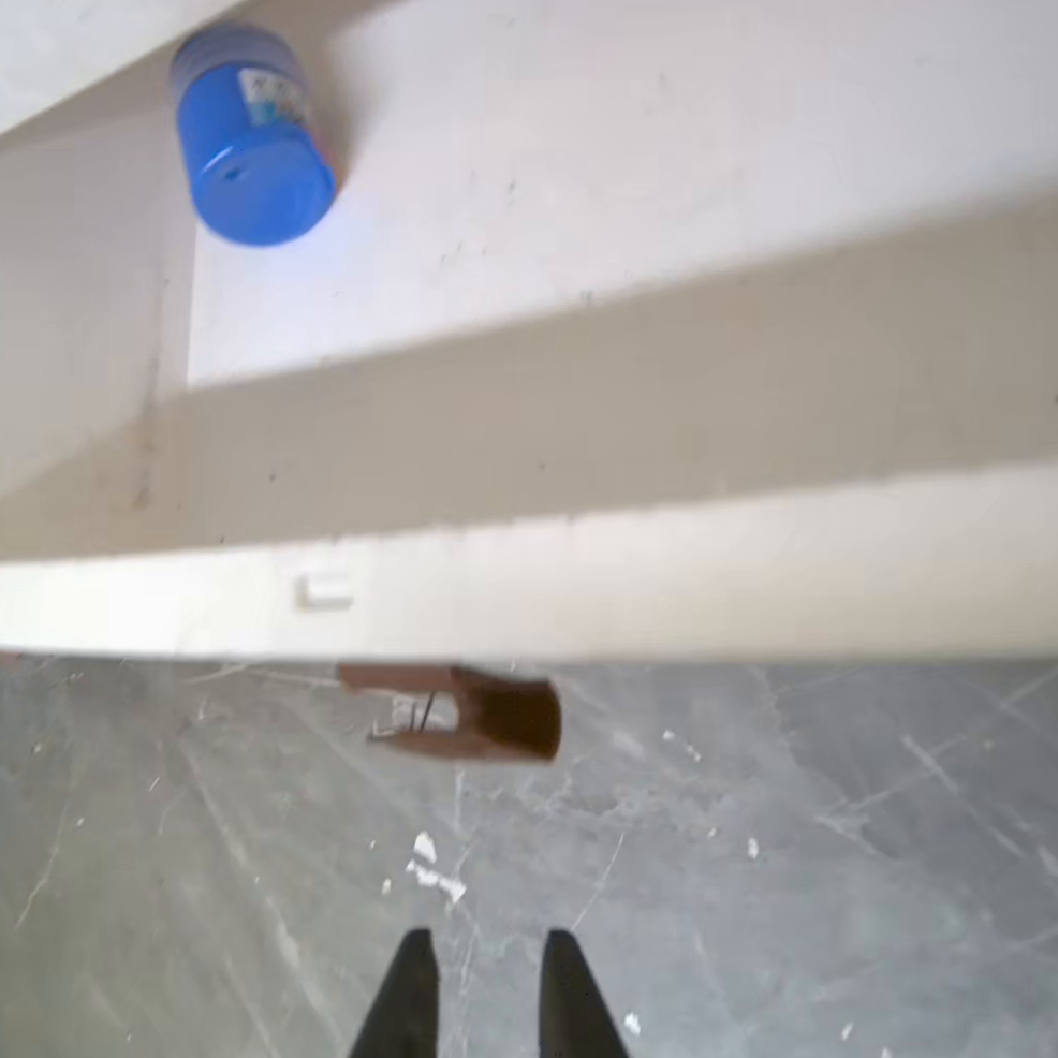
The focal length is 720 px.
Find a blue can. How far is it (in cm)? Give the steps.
Pixel: (262, 184)
Edges: (183, 155), (308, 115)
Size in pixels = √((308 - 183)² + (155 - 115)²) = 131 px
Physical size ≈ 2.7 cm
Depth = focal length × physical size / size in pixels = 720 × 2.7 / 131 = 14.8 cm
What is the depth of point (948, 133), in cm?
11.8
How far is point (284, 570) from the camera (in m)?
0.10
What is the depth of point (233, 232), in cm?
16.4
